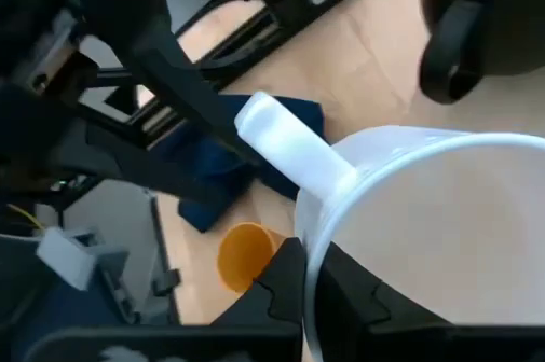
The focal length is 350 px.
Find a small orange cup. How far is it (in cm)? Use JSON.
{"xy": [251, 242], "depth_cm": 42.3}
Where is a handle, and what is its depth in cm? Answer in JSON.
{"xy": [450, 75], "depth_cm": 19.9}
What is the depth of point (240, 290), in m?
0.388
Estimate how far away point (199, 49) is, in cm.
65.7
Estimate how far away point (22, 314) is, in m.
1.293
